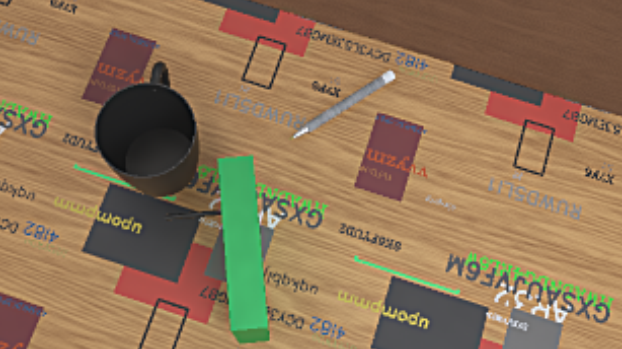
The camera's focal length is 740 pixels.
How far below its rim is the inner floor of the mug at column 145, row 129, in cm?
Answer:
9.0
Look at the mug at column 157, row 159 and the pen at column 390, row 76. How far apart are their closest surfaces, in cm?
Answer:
9.1
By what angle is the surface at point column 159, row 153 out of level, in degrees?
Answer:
0
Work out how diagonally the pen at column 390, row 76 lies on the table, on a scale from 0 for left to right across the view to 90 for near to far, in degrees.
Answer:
35
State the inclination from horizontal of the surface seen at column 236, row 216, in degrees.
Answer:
0
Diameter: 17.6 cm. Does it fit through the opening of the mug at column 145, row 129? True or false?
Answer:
false
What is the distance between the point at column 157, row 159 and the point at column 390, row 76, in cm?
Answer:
25.1
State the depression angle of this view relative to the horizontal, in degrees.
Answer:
73
